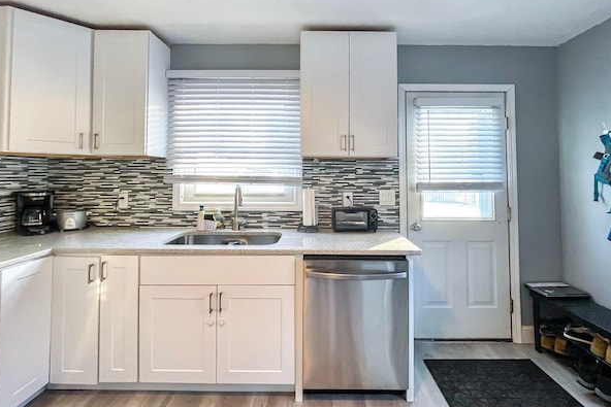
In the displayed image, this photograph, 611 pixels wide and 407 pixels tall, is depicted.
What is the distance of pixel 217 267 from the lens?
1951 mm

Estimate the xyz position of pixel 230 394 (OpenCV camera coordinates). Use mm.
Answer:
(-423, 1077, 2024)

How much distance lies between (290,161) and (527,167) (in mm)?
1763

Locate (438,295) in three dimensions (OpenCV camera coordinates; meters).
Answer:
(0.99, 0.69, 2.72)

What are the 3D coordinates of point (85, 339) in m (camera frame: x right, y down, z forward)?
(-1.20, 0.74, 1.94)

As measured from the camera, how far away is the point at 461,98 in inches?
107

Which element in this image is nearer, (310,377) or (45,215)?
(310,377)

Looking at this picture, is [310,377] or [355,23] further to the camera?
[355,23]

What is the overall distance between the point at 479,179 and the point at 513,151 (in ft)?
1.08

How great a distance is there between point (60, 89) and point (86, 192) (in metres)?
0.78

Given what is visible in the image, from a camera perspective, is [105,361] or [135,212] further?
[135,212]

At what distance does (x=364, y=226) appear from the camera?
2.50 meters

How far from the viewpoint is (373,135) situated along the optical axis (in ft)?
7.82

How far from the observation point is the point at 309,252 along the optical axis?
193 centimetres

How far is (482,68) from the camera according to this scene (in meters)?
2.75

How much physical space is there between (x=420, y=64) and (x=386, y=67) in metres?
0.52

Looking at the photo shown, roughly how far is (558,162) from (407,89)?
1.24 m

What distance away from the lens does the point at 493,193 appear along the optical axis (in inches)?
107

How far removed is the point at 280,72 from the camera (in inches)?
103

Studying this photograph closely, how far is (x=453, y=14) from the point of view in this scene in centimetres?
227

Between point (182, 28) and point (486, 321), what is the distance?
3020 mm
